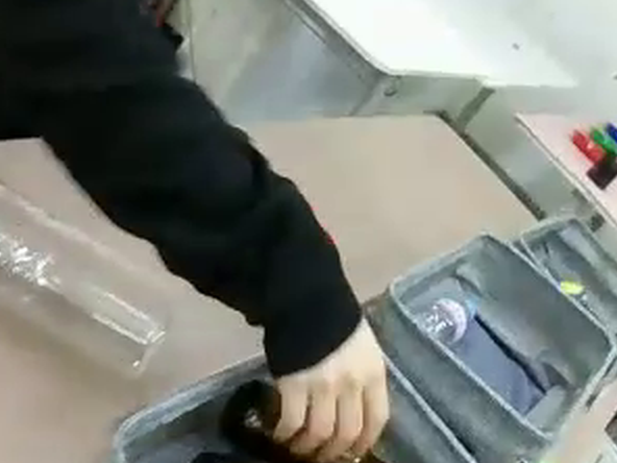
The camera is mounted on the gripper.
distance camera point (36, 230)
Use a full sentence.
The range from the camera to point (36, 230) is 21.7 inches.
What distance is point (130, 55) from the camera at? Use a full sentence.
The range from the camera to point (130, 55) is 18.6 inches.
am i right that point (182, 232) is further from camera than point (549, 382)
No
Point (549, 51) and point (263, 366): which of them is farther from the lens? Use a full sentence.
Between point (263, 366) and point (549, 51), the one that lies farther from the camera is point (549, 51).
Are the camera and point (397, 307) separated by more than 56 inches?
No
